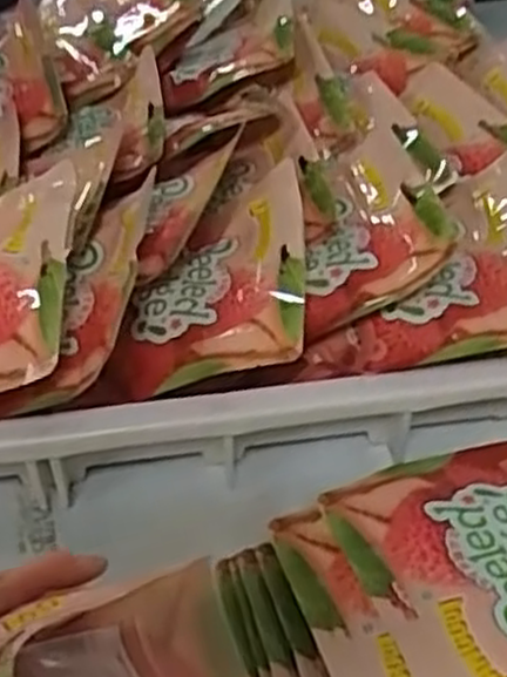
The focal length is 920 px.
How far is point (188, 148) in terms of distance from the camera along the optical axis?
624 mm

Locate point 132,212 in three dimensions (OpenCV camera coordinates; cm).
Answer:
(-7.3, -7.4, 55.3)

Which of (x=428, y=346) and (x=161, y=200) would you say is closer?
(x=428, y=346)

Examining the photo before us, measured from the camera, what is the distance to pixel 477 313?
19.57 inches

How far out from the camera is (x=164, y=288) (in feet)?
1.707

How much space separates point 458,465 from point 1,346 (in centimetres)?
25.3

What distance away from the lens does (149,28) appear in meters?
0.754

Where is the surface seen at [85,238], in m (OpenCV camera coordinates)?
(-0.099, -0.058, 0.545)

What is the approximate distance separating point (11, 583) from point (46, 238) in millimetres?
253

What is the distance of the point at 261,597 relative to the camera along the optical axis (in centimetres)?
46.6

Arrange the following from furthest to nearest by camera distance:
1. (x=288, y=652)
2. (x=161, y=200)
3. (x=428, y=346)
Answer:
(x=161, y=200), (x=428, y=346), (x=288, y=652)

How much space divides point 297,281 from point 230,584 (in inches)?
6.54

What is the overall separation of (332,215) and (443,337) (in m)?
0.105

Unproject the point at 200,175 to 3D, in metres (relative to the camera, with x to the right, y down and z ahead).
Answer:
(-0.035, -0.106, 0.608)

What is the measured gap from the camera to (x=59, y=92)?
72.3 cm

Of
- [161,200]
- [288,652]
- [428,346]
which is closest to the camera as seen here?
[288,652]

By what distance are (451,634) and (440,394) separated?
5.41 inches

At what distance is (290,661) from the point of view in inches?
17.16

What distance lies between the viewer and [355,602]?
17.33 inches

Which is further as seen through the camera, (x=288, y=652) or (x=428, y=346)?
(x=428, y=346)

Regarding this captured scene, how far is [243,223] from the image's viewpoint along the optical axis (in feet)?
1.851

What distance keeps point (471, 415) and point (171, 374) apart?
0.200m
